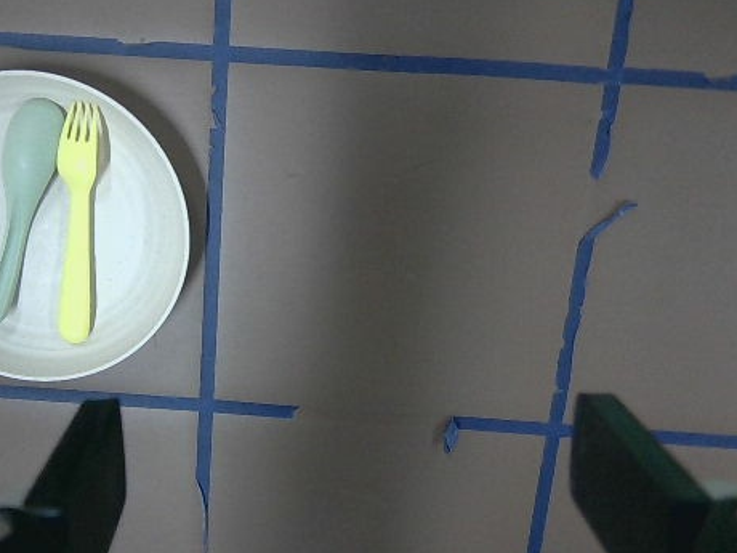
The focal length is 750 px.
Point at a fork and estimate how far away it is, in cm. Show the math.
Location: (80, 132)
Edges: (70, 342), (80, 102)
Span in pixels = sqrt((80 - 70)^2 + (342 - 102)^2) = 240 px
Actual span ≈ 15.6 cm
Distance = focal length * actual span / span in pixels = 750 * 15.6 / 240 = 48.8 cm
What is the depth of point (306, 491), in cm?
52.7
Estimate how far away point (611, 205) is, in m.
0.469
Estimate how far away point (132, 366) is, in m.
0.512
